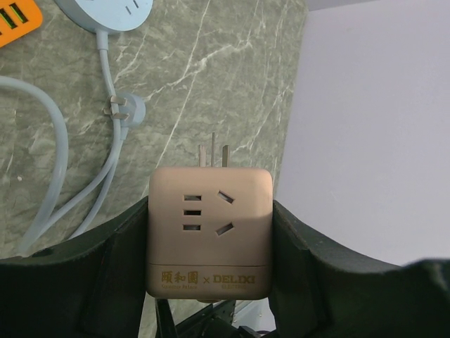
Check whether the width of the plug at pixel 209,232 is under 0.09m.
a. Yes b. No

a.

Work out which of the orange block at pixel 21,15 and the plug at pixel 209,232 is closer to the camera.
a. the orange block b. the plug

b.

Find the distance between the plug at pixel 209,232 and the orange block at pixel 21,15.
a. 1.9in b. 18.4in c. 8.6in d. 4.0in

c.

